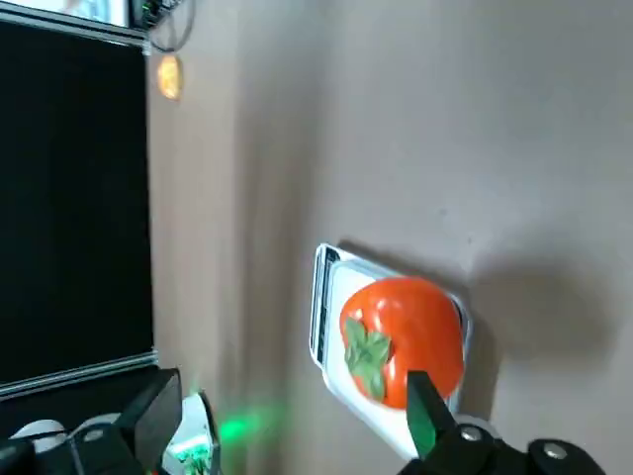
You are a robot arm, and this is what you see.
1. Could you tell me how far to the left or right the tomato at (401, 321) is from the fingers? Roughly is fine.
58 mm to the right
